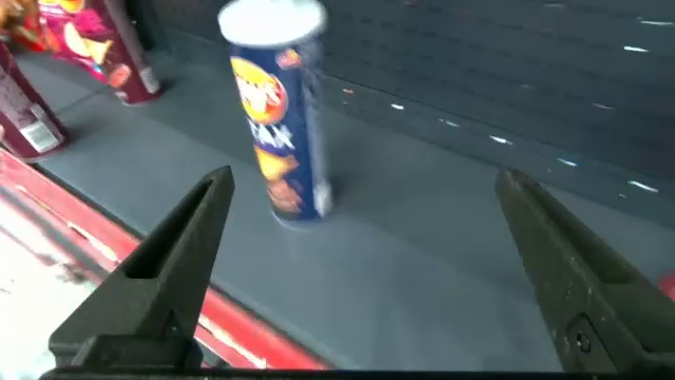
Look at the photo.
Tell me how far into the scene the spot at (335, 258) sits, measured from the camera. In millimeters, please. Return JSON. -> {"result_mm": 339}
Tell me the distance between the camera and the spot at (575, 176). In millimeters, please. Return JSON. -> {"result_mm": 377}
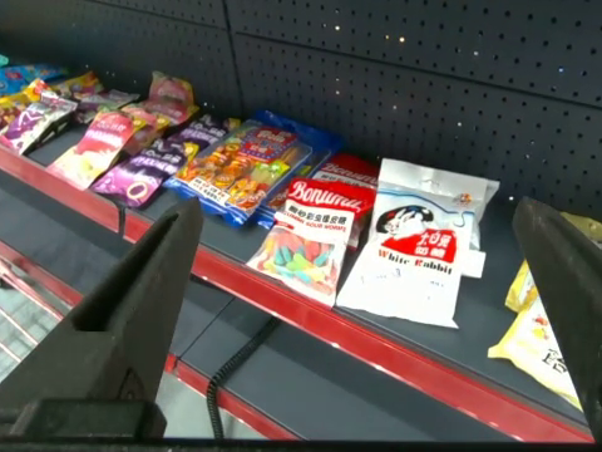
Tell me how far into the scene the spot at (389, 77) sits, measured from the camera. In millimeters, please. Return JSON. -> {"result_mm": 590}
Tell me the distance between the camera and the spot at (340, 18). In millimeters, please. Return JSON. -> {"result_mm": 574}
